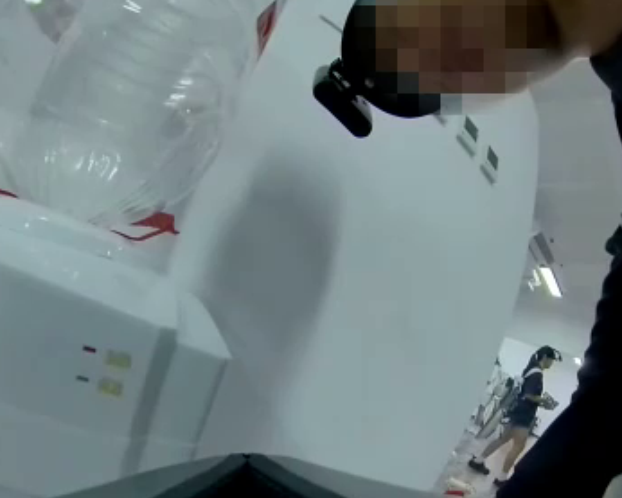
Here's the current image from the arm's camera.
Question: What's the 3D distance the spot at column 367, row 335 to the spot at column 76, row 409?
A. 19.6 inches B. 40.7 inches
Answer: A

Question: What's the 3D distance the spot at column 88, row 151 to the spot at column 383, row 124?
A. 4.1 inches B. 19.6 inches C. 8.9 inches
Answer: B

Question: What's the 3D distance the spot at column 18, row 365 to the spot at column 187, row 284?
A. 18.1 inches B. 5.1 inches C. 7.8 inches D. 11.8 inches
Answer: D

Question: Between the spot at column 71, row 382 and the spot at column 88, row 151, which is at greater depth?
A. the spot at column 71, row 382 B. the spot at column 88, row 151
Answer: B

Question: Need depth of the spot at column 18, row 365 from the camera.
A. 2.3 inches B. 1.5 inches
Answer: A

